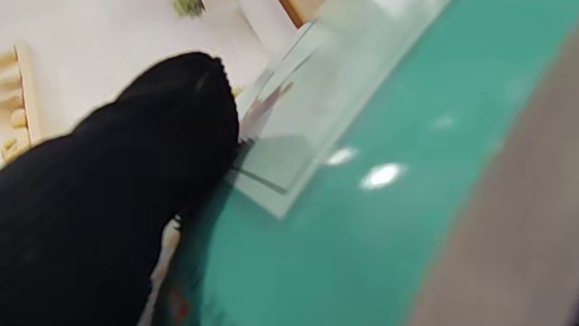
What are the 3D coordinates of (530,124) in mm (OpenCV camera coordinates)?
(25, -4, 52)

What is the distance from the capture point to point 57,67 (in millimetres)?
928

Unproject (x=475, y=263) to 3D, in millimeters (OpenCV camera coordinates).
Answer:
(19, 11, 50)

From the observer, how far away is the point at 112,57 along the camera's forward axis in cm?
92.6

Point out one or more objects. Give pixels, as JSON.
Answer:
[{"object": "teal cover", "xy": [312, 267]}]

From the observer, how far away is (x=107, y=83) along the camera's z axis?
0.887 metres

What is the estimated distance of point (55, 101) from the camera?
0.877 metres

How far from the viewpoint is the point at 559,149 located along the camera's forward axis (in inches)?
2.04

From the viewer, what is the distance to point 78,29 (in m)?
0.980

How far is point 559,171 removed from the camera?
0.052 meters

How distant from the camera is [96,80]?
35.17 inches
